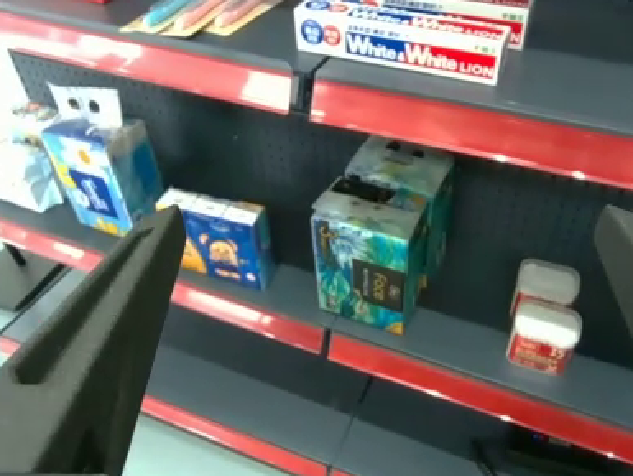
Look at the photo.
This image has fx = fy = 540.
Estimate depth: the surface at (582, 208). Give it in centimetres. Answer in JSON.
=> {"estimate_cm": 72.6}
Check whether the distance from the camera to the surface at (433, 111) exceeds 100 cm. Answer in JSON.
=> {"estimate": false}
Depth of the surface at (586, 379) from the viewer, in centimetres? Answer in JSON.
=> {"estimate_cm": 69.4}
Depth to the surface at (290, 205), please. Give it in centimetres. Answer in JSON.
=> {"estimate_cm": 95.0}
